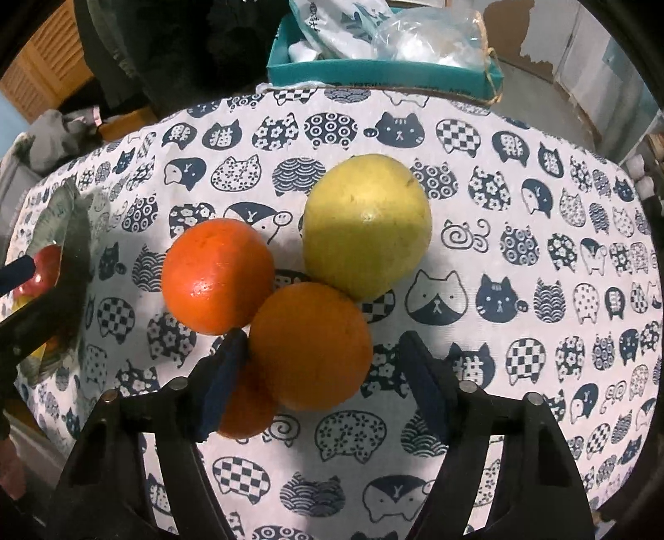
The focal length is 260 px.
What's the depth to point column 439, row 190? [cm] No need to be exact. Relative to the camera, point column 439, row 190 sits at a depth of 17 centimetres.
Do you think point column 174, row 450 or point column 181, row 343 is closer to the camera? Of point column 181, row 343 and point column 174, row 450, the one nearer the lens is point column 174, row 450.
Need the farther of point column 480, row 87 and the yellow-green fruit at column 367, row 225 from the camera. Out of point column 480, row 87 and the yellow-green fruit at column 367, row 225, the one further from the camera is point column 480, row 87.
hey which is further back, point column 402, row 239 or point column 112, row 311 Given point column 402, row 239 and point column 112, row 311, the farther one from the lens is point column 112, row 311.
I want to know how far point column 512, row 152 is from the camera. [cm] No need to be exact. Point column 512, row 152 is at a depth of 16 centimetres.
